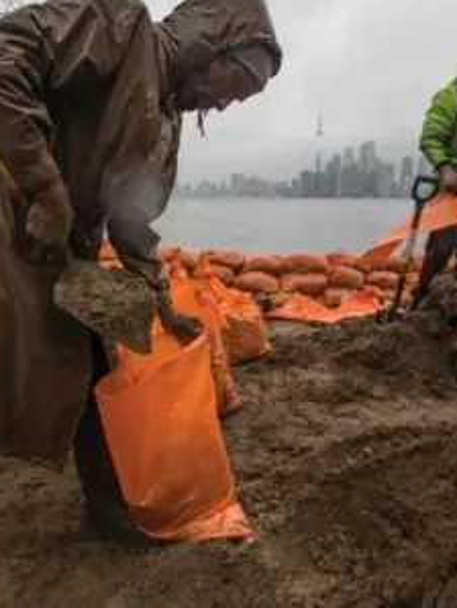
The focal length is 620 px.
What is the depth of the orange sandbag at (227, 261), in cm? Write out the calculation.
Endpoints: (208, 252), (245, 264)
Actual size ~ 37.4 cm
Size in pixels = sqrt((245 - 208)**2 + (264 - 252)**2) = 39 px
Depth = focal length * actual size / size in pixels = 620 * 37.4 / 39 = 594.6 cm
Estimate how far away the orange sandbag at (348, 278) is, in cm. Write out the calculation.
Endpoints: (327, 273), (365, 280)
Actual size ~ 35.9 cm
Size in pixels = sqrt((365 - 327)**2 + (280 - 273)**2) = 39 px
Depth = focal length * actual size / size in pixels = 620 * 35.9 / 39 = 570.7 cm
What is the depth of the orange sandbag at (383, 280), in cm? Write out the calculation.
Endpoints: (366, 276), (397, 282)
Actual size ~ 28.9 cm
Size in pixels = sqrt((397 - 366)**2 + (282 - 276)**2) = 32 px
Depth = focal length * actual size / size in pixels = 620 * 28.9 / 32 = 559.9 cm
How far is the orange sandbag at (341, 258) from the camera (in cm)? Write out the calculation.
Endpoints: (326, 256), (359, 259)
Actual size ~ 32.0 cm
Size in pixels = sqrt((359 - 326)**2 + (259 - 256)**2) = 33 px
Depth = focal length * actual size / size in pixels = 620 * 32.0 / 33 = 601.2 cm
